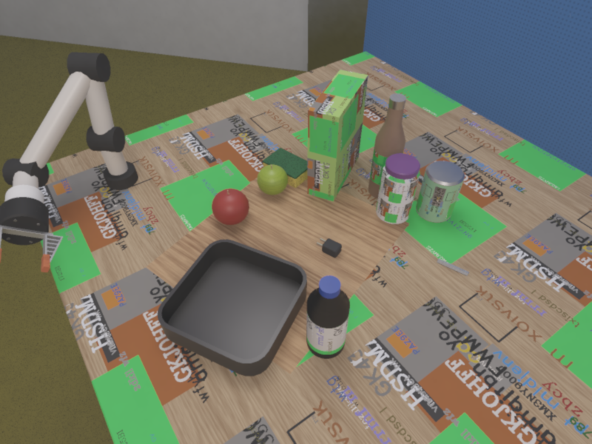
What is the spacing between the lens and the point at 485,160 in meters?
1.026

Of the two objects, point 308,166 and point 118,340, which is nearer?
point 118,340

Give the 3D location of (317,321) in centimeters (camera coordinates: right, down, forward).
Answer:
(3.1, 14.2, 61.2)

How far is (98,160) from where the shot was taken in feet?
3.433

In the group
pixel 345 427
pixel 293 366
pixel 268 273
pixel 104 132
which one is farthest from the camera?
pixel 104 132

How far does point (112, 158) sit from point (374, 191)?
22.38 inches

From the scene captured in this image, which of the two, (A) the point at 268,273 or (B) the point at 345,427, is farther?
(A) the point at 268,273

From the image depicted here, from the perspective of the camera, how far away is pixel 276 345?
680mm

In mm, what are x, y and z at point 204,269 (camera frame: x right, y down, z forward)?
(-170, 89, 799)

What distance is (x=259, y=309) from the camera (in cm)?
74.8

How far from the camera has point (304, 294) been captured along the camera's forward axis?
2.440ft

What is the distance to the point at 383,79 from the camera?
130.0 cm

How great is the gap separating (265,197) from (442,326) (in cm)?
45.0

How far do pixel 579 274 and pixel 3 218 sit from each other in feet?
3.338

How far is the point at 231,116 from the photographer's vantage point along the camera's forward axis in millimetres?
1172

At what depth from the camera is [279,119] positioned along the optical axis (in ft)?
3.804

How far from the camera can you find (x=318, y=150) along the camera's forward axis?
855 millimetres

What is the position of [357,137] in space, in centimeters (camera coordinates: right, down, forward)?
(13.7, -19.0, 96.1)

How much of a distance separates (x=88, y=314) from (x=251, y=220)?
350 mm

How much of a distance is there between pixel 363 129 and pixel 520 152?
0.385 m

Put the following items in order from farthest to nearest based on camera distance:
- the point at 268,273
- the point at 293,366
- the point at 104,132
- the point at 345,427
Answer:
the point at 104,132, the point at 268,273, the point at 293,366, the point at 345,427

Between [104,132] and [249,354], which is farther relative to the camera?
[104,132]

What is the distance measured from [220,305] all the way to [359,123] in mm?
490
